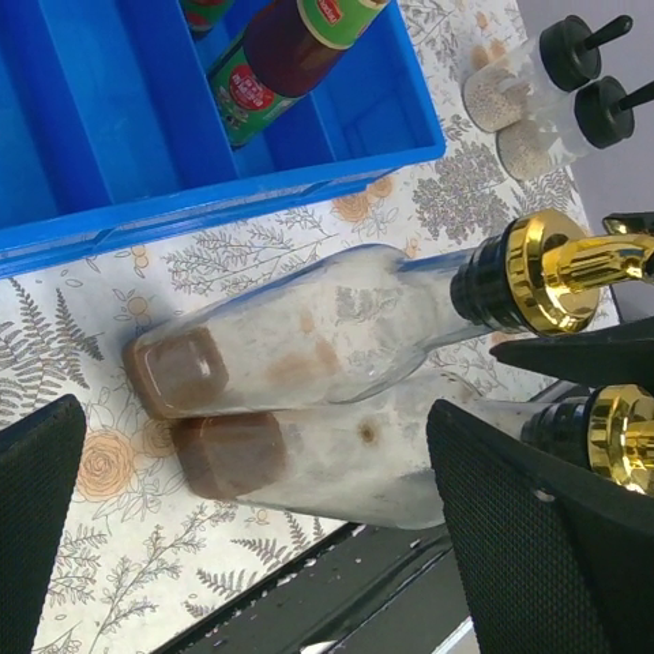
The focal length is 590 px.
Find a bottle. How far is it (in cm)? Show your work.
Pixel: (549, 67)
Edges: (532, 38), (567, 95)
Apparent size = √((567 − 532)² + (95 − 38)²) = 67 px
Physical size ≈ 6.2 cm
Distance = focal length × physical size / apparent size = 590 × 6.2 / 67 = 54.6 cm
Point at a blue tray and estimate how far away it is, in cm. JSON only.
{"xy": [36, 98], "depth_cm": 33.8}
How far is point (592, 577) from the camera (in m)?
0.076
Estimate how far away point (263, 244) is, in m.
0.431
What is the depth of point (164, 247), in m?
0.386
